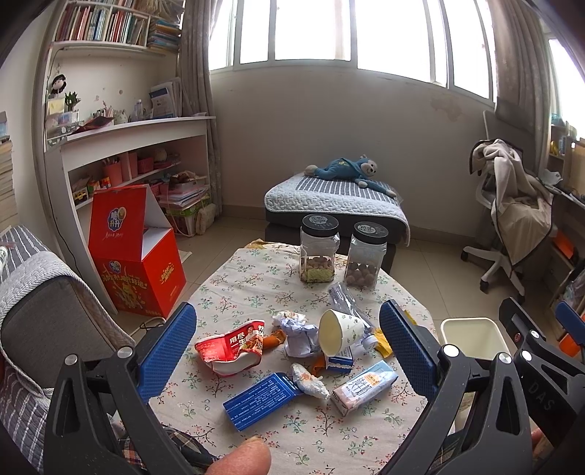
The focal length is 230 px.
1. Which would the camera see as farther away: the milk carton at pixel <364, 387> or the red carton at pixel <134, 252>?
red carton
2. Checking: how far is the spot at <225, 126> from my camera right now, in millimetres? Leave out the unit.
1341
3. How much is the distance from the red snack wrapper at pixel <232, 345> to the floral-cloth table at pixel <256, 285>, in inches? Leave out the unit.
9
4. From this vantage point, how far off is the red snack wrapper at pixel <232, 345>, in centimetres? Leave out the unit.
38
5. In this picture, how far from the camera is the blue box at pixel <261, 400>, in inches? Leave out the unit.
11
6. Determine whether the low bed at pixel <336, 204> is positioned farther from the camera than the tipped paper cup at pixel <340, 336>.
yes
